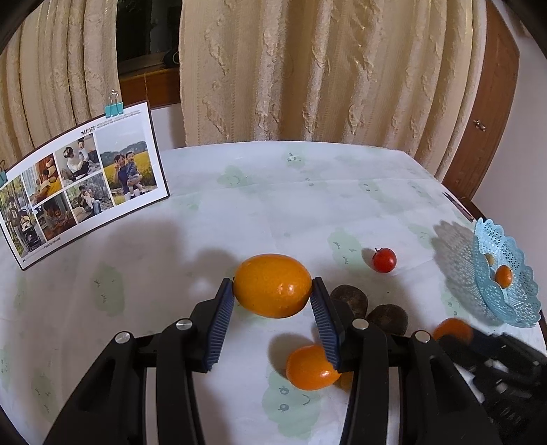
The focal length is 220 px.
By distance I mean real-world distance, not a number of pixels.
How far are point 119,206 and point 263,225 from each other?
0.657ft

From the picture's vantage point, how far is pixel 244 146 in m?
0.36

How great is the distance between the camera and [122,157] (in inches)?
8.69

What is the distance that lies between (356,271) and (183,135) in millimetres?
614

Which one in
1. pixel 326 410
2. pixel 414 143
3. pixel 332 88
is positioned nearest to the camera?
pixel 326 410

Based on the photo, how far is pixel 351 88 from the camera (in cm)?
52.0

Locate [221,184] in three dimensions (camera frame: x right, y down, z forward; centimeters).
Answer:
(-7.7, -5.6, 31.0)

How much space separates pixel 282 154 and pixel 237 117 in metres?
0.25

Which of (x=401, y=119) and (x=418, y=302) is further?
(x=401, y=119)

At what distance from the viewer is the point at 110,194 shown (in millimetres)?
225

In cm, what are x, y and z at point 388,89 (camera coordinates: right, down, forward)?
(41.6, -48.2, 59.1)

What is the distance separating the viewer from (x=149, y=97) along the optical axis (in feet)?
1.53

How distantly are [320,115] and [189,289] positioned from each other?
657 mm

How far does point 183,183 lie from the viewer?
0.31 meters

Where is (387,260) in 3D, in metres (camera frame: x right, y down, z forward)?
(0.125, 0.041, 0.210)

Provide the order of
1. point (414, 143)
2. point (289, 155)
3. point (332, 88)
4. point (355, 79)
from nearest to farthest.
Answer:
point (289, 155), point (355, 79), point (332, 88), point (414, 143)

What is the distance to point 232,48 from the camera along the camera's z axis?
0.40m

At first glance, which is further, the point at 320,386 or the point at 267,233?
the point at 267,233

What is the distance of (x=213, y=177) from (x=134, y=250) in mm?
164

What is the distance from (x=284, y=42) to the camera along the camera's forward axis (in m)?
0.45

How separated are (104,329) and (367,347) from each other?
0.713ft

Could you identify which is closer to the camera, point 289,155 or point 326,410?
point 326,410

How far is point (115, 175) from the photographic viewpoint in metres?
0.22
